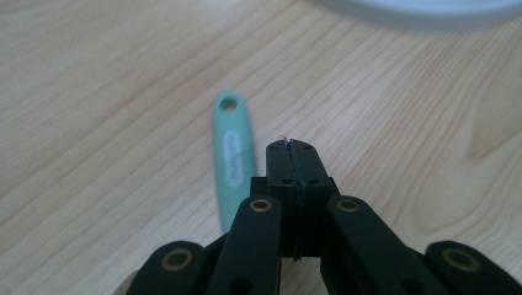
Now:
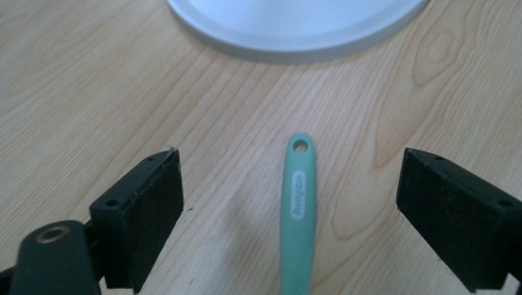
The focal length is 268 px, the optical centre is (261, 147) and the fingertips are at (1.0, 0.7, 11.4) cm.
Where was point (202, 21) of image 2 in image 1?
out of view
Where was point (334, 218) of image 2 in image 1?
[416, 204]
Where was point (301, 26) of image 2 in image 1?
out of view
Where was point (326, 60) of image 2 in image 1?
[426, 29]
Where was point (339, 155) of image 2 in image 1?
[429, 135]
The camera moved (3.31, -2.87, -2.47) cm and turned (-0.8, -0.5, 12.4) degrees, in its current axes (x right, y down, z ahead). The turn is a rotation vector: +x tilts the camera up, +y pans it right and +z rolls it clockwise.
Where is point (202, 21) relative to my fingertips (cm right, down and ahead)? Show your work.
In image 1: out of view, so can't triangulate
Depth ≈ 17.6 cm
Right of the camera = (x − centre x) × depth ÷ focal length = (202 − 261) × 17.6 ÷ 268 = -3.9 cm
Down from the camera = (y − centre y) × depth ÷ focal length = (21 − 147) × 17.6 ÷ 268 = -8.3 cm
Offset = (right, down, depth) − fingertips = (-3.9, -8.3, 17.6) − (1.0, 0.7, 11.4) = (-4.9, -9.0, 6.2) cm
If I closed now, would that point be between the fingertips? no
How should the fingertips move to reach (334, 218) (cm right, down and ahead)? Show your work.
In image 1: (416, 204)
Lens distortion: small
Without the rotation = (416, 204) rotated by (0.8, 0.5, -12.4) degrees = (427, 165)
Parallax in x = 427 − 334 = 93 px
Pixels from centre = 427 − 261 = 166 px
Depth = (focal length × move right − pixels from centre × move ahead) ÷ parallax = (268 × 3.31 − 166 × (-2.47)) ÷ 93 = (887.08 − (-410.02)) ÷ 93 = 1297.1 ÷ 93 = 13.9 cm
Right of the camera = (x − centre x) × depth ÷ focal length = (334 − 261) × 13.9 ÷ 268 = 3.8 cm
Down from the camera = (y − centre y) × depth ÷ focal length = (218 − 147) × 13.9 ÷ 268 = 3.7 cm
Offset = (right, down, depth) − fingertips = (3.8, 3.7, 13.9) − (1.0, 0.7, 11.4) = (2.8, 3.0, 2.5) cm
If I closed now, would that point be between the fingertips? no
